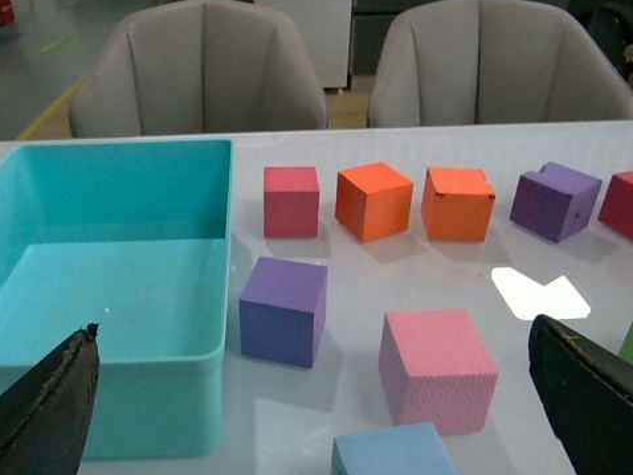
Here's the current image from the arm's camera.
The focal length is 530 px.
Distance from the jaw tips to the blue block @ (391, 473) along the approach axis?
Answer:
around 3.6in
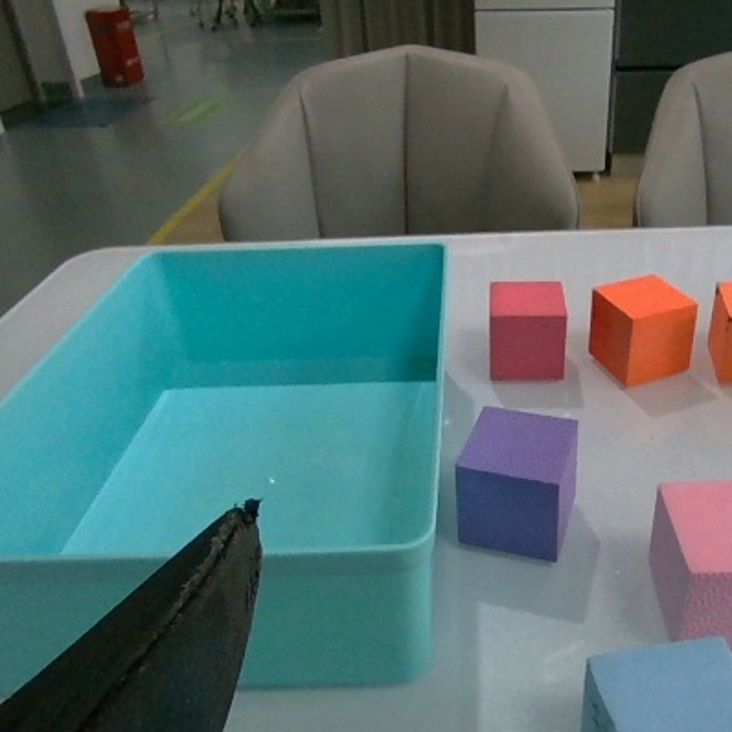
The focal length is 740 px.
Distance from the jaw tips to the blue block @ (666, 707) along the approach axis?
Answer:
around 3.6in
